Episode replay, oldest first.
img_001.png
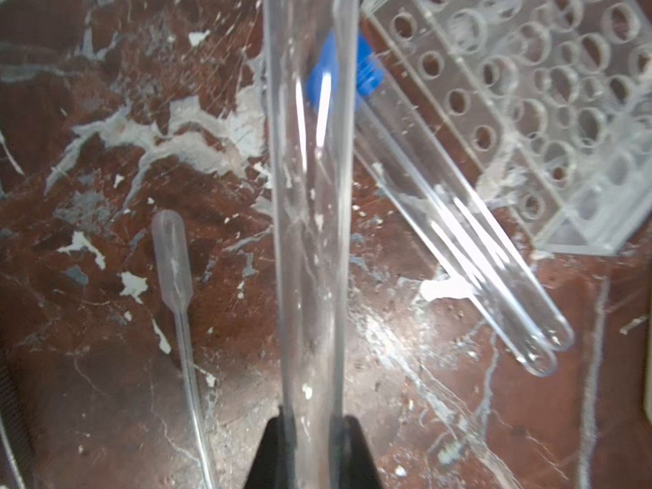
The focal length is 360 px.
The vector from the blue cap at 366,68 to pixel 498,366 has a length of 0.139 meters.
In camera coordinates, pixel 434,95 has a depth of 0.163 meters.
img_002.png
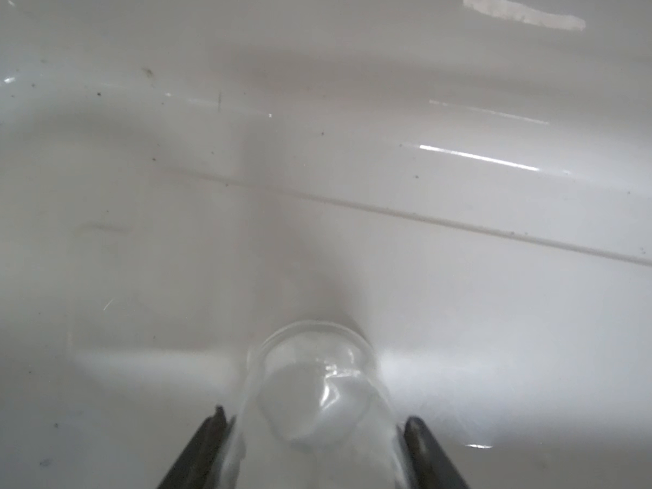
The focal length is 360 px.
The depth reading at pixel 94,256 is 0.113 meters.
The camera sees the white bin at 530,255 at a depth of 0.115 meters.
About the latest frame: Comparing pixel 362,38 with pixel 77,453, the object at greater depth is pixel 77,453.
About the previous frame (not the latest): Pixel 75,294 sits 0.136 meters from the camera.
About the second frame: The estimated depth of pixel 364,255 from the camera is 0.114 meters.
